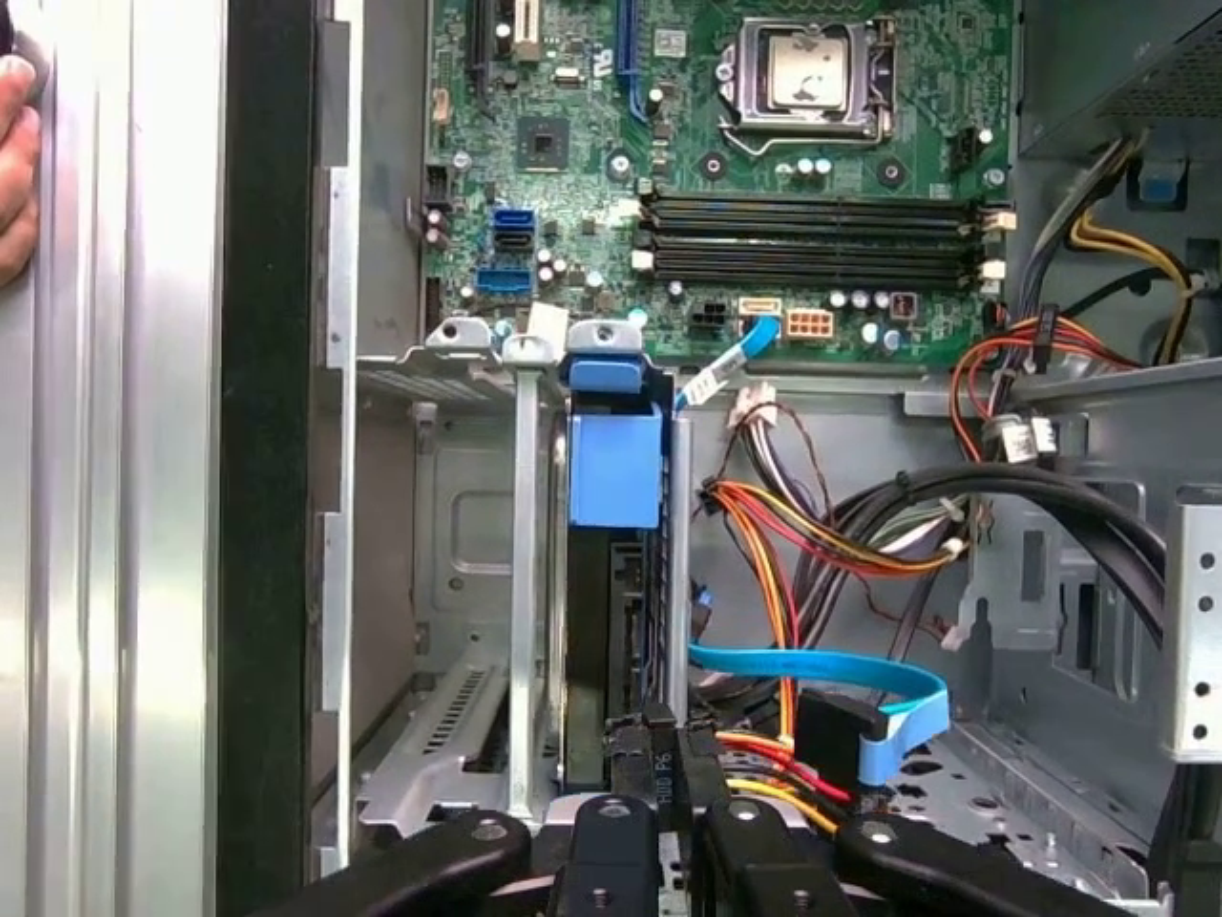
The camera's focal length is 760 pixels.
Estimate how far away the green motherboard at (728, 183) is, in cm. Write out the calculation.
Actual size ≈ 24.6 cm
Edges: (428, 183), (1007, 183)
Apparent size = 1007 - 428 = 579 px
Distance from the camera = focal length * actual size / apparent size = 760 * 24.6 / 579 = 32.3 cm
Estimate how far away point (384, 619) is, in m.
0.280
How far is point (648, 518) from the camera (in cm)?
18.1
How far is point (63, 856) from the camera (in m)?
0.340
